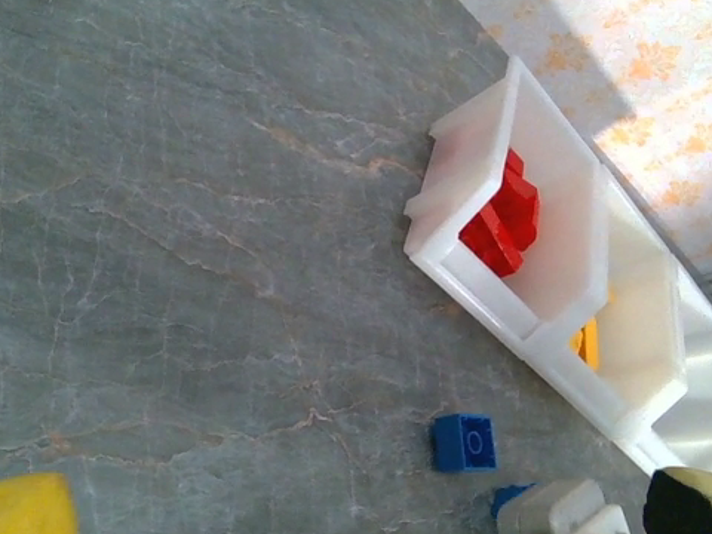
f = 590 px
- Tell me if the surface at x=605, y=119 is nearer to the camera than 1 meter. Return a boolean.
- true
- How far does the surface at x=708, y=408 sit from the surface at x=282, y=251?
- ~0.439 meters
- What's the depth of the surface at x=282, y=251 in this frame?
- ~0.320 meters
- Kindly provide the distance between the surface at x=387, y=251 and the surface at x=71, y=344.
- ~0.208 meters
